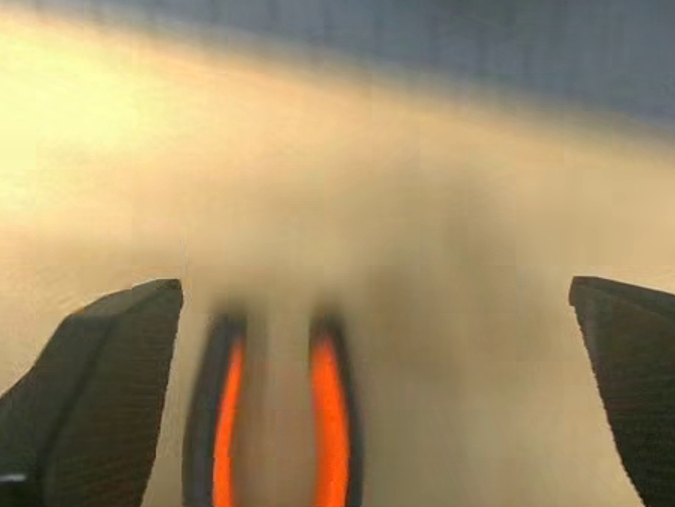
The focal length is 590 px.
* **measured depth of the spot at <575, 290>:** 10 centimetres
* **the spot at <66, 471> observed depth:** 6 centimetres
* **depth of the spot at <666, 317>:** 8 centimetres
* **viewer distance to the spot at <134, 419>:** 8 centimetres
